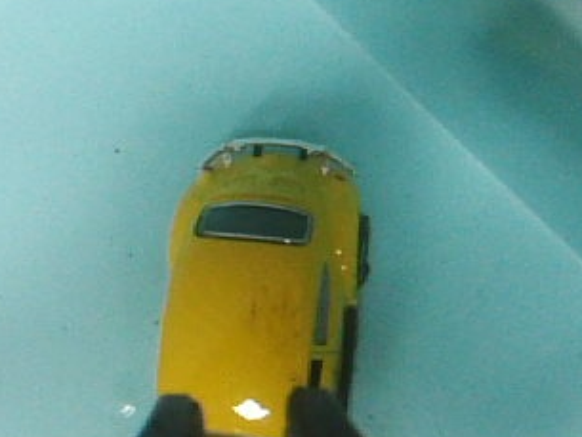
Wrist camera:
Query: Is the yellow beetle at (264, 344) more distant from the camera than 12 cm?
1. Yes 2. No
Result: 1.
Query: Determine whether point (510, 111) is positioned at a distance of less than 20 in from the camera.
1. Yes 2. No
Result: 1.
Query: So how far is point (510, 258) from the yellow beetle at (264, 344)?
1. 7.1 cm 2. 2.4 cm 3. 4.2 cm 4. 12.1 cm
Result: 1.
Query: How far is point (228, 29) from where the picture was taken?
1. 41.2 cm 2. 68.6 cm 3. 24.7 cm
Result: 3.
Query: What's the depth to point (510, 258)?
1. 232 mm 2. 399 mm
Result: 1.
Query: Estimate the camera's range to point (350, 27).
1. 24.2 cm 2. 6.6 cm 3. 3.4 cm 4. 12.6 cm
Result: 1.
